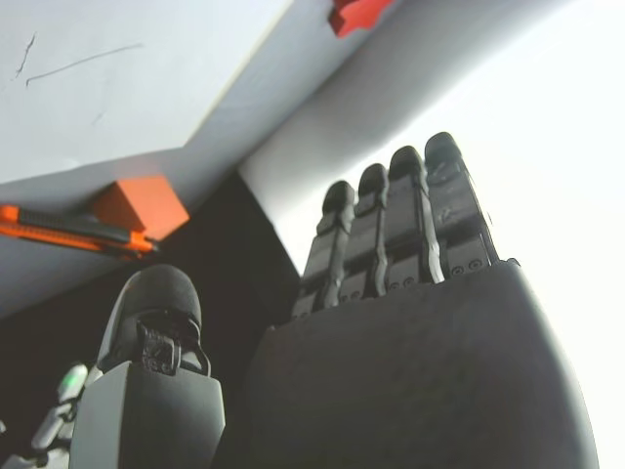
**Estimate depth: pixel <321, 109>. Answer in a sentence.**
Measured from the camera, pixel <321, 109> is 40.8cm away.

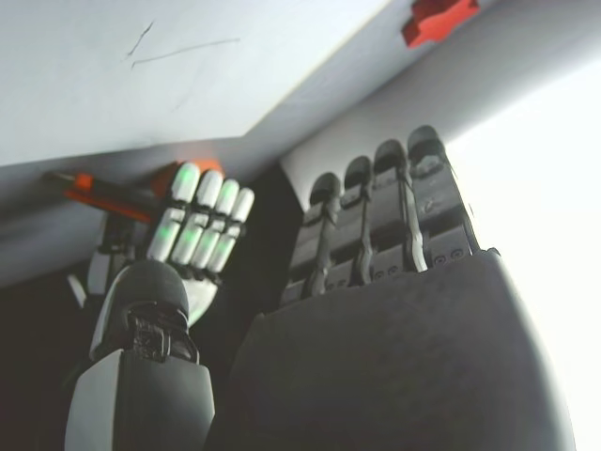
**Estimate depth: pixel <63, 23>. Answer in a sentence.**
Measured from the camera, pixel <63, 23> is 11.6cm away.

